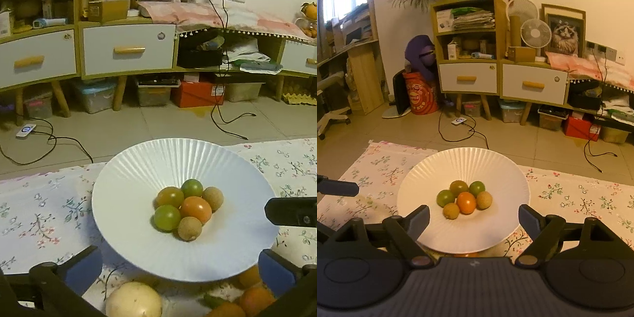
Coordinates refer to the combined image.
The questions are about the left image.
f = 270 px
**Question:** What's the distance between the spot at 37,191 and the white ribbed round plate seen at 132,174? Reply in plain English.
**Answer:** Taking depth into account, the spot at 37,191 and the white ribbed round plate seen at 132,174 are 0.133 meters apart.

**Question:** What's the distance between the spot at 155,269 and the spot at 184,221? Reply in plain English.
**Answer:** Taking depth into account, the spot at 155,269 and the spot at 184,221 are 0.070 meters apart.

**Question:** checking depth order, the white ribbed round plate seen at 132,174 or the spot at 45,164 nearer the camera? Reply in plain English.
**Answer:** The white ribbed round plate seen at 132,174 and the spot at 45,164 differ in depth, and the closer of them is the white ribbed round plate seen at 132,174.

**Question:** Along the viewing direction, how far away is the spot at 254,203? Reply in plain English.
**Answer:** Looking through the camera, the spot at 254,203 is about 0.296 meters away.

